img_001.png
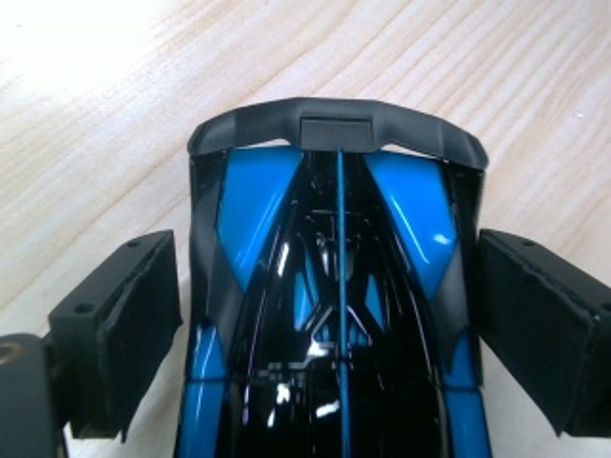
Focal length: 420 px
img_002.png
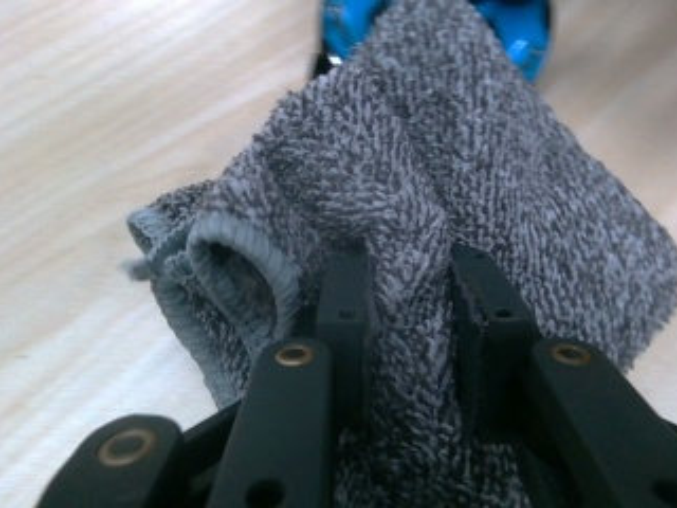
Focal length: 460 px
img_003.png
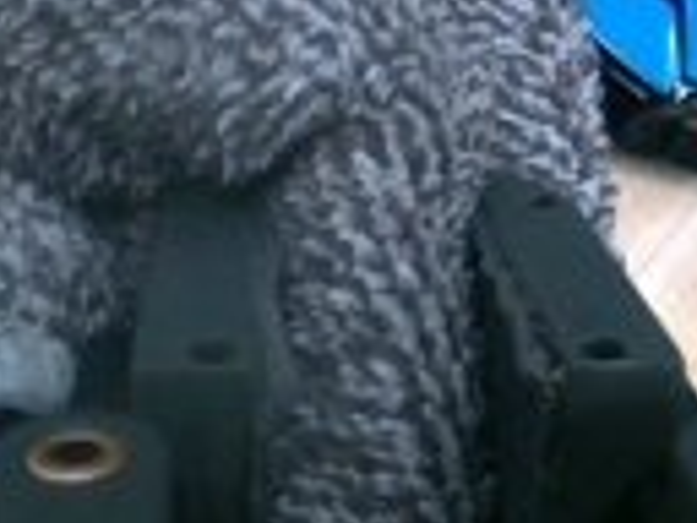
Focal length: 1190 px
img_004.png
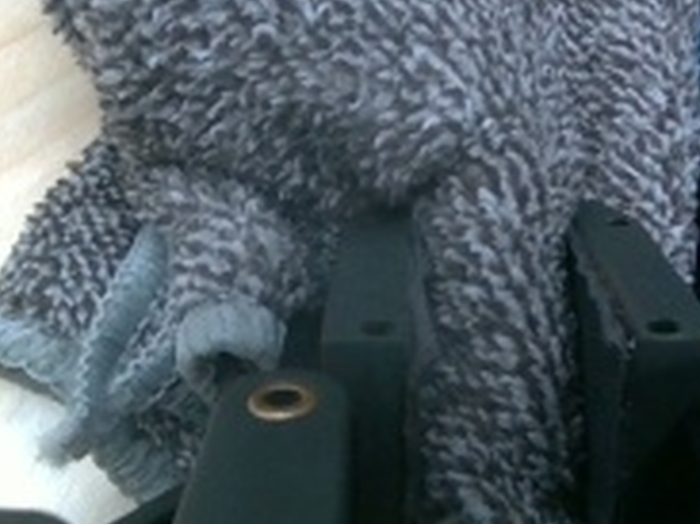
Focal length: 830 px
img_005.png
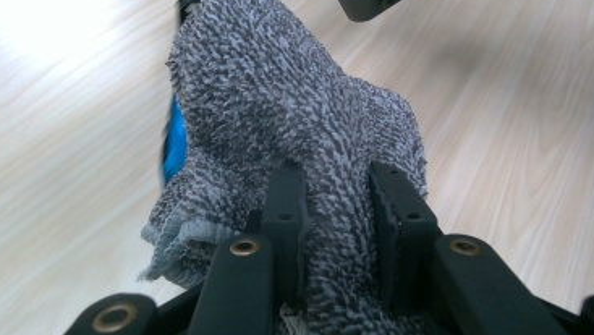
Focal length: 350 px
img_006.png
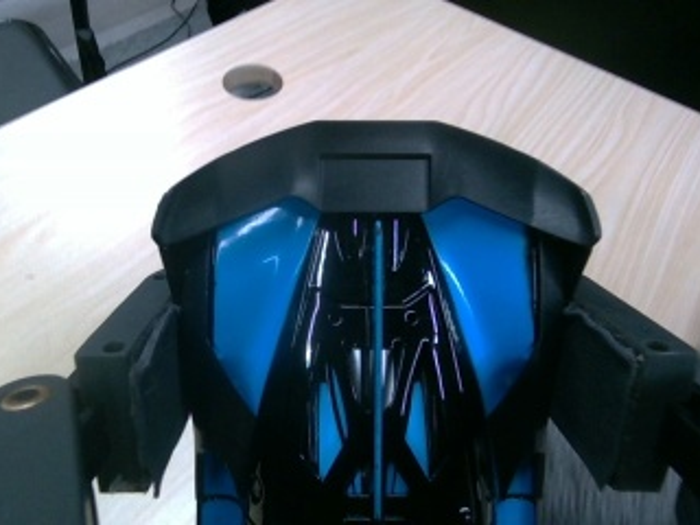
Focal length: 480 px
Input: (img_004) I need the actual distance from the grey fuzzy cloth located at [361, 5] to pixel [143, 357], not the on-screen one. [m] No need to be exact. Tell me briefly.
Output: Approximately 0.04 m.
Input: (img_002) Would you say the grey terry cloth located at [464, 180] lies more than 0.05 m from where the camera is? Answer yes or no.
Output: yes
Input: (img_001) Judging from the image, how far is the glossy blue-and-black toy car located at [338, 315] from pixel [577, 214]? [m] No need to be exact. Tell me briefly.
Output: Approximately 0.10 m.
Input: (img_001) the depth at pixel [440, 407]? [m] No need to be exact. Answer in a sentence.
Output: That's 0.07 m.
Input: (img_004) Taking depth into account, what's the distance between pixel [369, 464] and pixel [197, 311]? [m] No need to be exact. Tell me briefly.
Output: roughly 0.02 m
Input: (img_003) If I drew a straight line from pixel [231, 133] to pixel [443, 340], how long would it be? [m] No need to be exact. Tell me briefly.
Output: Roughly 0.02 m in a straight line.
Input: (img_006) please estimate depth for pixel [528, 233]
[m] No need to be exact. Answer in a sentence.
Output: It's about 0.07 m away.
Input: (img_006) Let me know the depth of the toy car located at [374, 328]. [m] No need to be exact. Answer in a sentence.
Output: I'd say 0.07 m.
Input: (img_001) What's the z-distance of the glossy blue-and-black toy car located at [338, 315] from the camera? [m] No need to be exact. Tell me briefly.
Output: Close to 0.08 m.
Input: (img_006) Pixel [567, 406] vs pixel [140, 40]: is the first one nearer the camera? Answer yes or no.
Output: yes
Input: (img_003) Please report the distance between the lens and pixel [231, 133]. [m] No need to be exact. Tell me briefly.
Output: 0.08 m from the camera.
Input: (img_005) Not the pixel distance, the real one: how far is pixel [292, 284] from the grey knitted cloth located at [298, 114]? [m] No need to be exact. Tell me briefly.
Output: ~0.04 m
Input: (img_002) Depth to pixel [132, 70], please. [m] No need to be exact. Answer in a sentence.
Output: Its depth is about 0.14 m.
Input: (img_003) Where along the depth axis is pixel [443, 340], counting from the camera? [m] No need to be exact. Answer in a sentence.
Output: The camera is 0.08 m from pixel [443, 340].
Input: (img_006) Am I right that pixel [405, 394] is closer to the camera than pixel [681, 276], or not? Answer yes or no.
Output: yes
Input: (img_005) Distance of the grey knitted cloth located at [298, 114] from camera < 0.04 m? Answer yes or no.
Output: no
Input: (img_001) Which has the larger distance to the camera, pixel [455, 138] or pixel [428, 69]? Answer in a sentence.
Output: Pixel [428, 69] is the farther one.
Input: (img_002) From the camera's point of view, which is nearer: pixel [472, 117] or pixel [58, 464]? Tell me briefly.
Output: Looks like pixel [472, 117].
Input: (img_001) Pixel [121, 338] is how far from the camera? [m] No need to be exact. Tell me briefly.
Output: Approximately 0.06 m.
